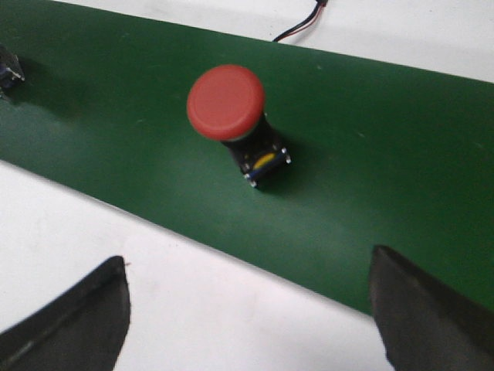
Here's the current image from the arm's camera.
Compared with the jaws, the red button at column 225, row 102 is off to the left.
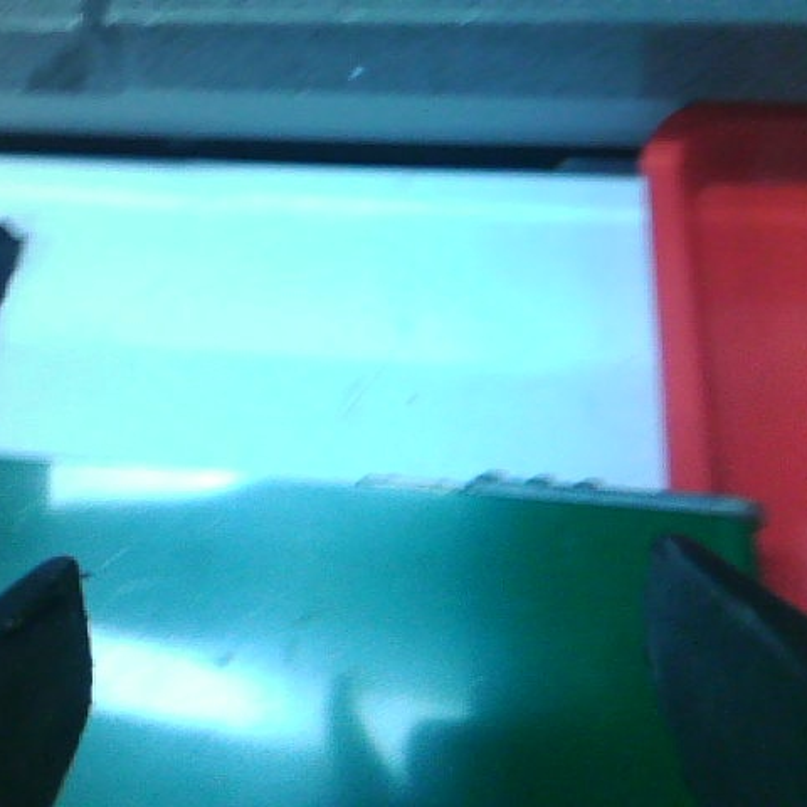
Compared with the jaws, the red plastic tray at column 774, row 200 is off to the right.
